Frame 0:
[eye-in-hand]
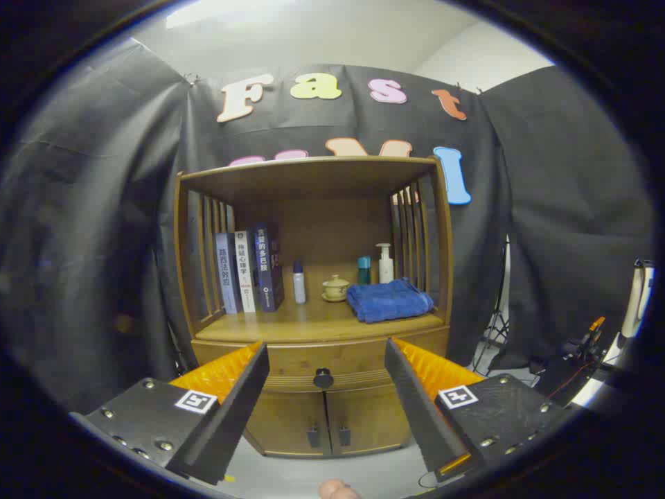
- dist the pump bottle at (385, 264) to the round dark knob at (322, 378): 17.2 inches
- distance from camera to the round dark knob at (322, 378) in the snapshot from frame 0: 13.5 inches
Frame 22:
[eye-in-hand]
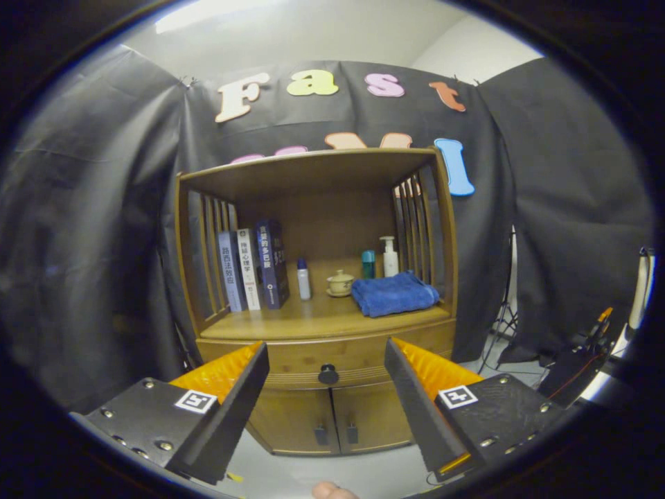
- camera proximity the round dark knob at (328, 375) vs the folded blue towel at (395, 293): the round dark knob
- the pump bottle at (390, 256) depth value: 26.4 inches
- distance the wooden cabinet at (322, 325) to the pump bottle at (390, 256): 13.3 inches
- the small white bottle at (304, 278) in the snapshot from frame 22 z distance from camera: 25.8 inches
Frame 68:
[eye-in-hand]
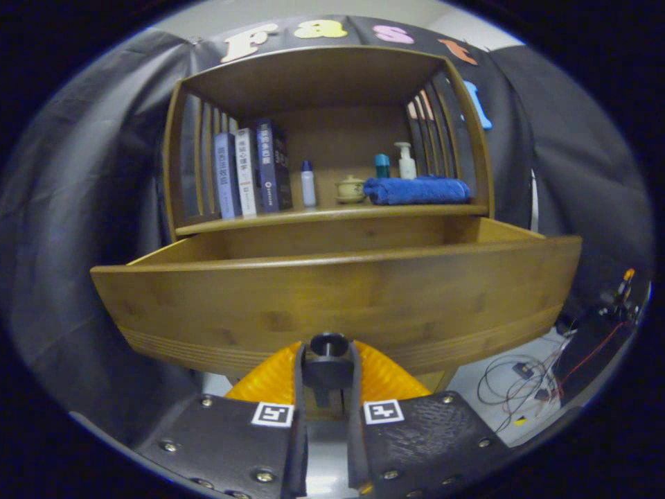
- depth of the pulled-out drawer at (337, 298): 5.4 inches
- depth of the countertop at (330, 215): 12.5 inches
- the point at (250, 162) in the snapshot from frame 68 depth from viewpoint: 18.8 inches
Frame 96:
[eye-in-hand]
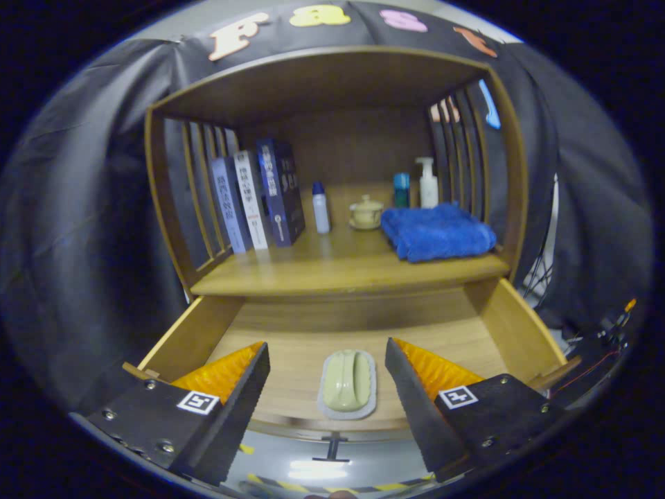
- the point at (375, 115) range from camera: 19.8 inches
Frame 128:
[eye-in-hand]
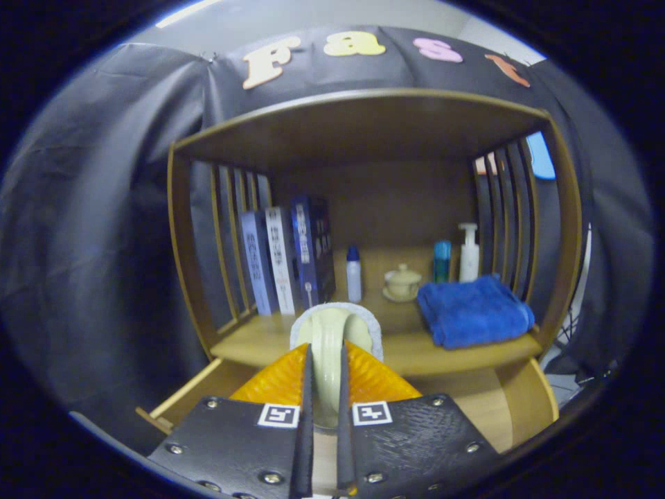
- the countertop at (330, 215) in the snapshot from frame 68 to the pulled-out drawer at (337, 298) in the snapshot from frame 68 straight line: 7.9 inches
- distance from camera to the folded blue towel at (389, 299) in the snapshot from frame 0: 18.9 inches
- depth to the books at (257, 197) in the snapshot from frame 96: 18.1 inches
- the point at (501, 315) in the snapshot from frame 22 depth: 38.1 inches
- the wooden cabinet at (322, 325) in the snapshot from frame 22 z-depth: 17.5 inches
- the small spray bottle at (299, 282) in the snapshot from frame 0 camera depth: 25.8 inches
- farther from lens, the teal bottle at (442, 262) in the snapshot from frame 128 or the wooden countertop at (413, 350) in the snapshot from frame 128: the teal bottle
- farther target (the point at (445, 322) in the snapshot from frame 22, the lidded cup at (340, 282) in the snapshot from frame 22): the lidded cup at (340, 282) in the snapshot from frame 22
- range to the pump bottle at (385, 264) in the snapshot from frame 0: 26.8 inches
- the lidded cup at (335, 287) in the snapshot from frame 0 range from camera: 25.3 inches
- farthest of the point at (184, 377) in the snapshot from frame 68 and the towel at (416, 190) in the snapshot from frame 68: the point at (184, 377) in the snapshot from frame 68
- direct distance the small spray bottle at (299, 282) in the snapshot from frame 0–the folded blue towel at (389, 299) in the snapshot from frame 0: 11.2 inches
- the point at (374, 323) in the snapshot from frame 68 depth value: 5.6 inches
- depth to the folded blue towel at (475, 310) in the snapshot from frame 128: 11.3 inches
